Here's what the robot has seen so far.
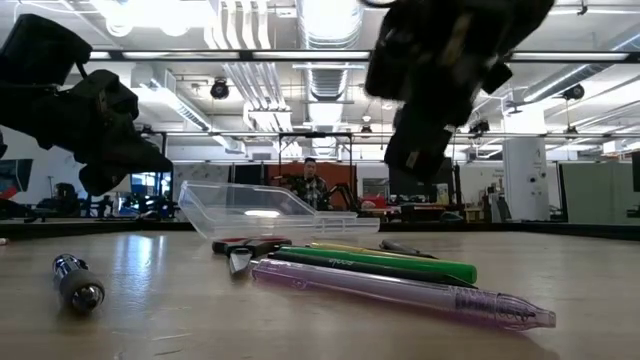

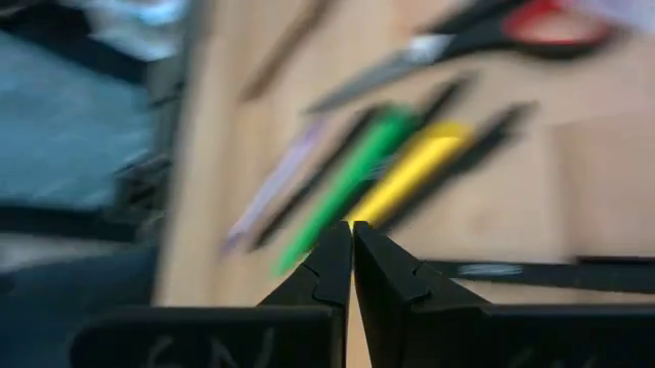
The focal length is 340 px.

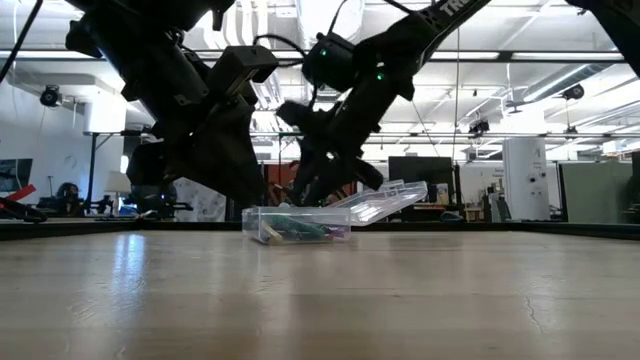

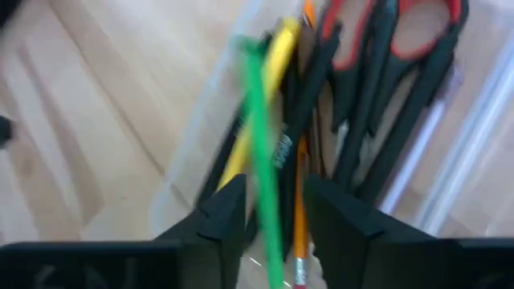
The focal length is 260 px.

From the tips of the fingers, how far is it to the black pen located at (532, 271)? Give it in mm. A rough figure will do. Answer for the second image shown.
~93 mm.

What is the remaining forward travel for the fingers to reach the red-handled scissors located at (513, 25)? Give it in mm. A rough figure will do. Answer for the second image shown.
~102 mm.

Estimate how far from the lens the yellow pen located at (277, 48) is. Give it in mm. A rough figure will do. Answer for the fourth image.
~147 mm.

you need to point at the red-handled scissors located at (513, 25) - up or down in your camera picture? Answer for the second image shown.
Up.

